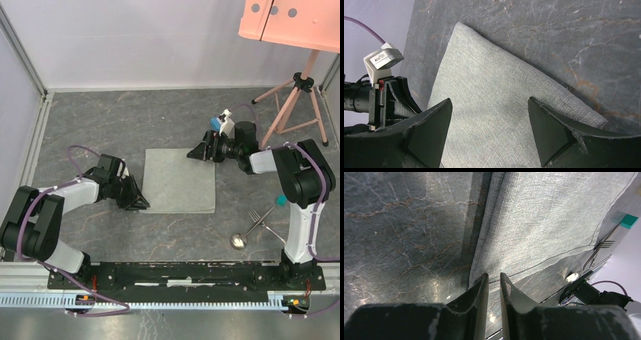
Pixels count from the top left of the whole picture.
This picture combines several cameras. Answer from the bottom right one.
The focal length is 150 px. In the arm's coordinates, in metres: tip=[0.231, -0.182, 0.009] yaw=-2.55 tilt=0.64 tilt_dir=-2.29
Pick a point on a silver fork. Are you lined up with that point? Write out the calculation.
Silver fork: at (604, 244)
Where the gripper would land if lowered straight down: (492, 274)
Gap right in the image ≈ 0.379 m
Gap up in the image ≈ -0.137 m (as if seen from straight overhead; perspective puts the point's pixel above the landing spot)
Image right, in the arm's axes = (cos(yaw), sin(yaw)) = (cos(-2.55), sin(-2.55)) = (-0.830, -0.558)
Image up, in the arm's axes = (-sin(yaw), cos(yaw)) = (0.558, -0.830)
Move = gap right · image right + gap up · image up = 0.379 · (-0.830, -0.558) + (-0.137) · (0.558, -0.830) = (-0.391, -0.098) m
New position = tip + move = (0.231, -0.182) + (-0.391, -0.098) = (-0.160, -0.280) m
Distance to move = √((-0.391)² + (-0.098)²) = 0.403 m
Lined up (within 0.02 m)? 0.403 ≥ 0.02, so no
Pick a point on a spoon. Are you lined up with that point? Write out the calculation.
Spoon: at (572, 276)
Where the gripper would land if lowered straight down: (492, 274)
Gap right in the image ≈ 0.249 m
Gap up in the image ≈ -0.178 m
Image right, in the arm's axes = (cos(yaw), sin(yaw)) = (cos(-2.55), sin(-2.55)) = (-0.830, -0.558)
Image up, in the arm's axes = (-sin(yaw), cos(yaw)) = (0.558, -0.830)
Move = gap right · image right + gap up · image up = 0.249 · (-0.830, -0.558) + (-0.178) · (0.558, -0.830) = (-0.306, 0.009) m
New position = tip + move = (0.231, -0.182) + (-0.306, 0.009) = (-0.075, -0.173) m
Distance to move = √((-0.306)² + 0.009²) = 0.306 m
Lined up (within 0.02 m)? 0.306 ≥ 0.02, so no
